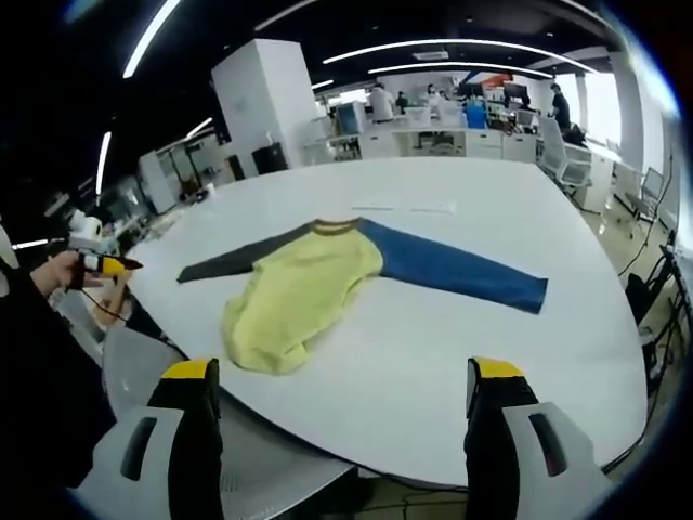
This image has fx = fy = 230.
Q1. Determine whether the point at column 240, row 194 or the point at column 413, row 190 is closer to the camera.
A1. The point at column 413, row 190 is closer to the camera.

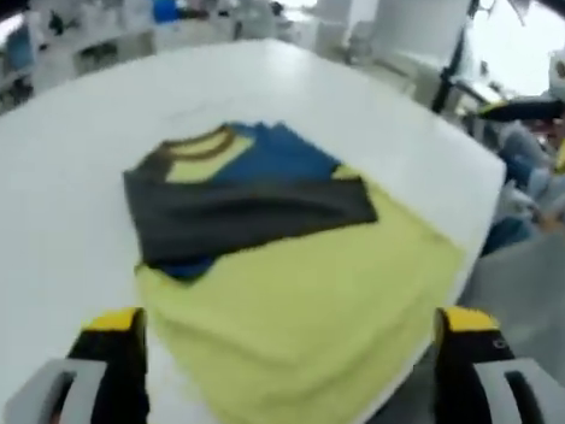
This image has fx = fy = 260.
Q2. Determine whether the point at column 134, row 51 or the point at column 109, row 343 is closer to the camera.
A2. The point at column 109, row 343 is closer to the camera.

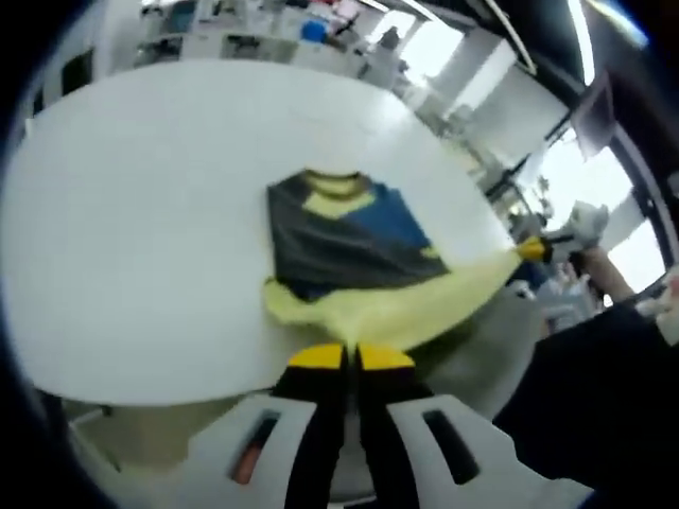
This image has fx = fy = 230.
Q3. Determine whether the point at column 379, row 157 or the point at column 218, row 321 is closer to the camera.
A3. The point at column 218, row 321 is closer to the camera.

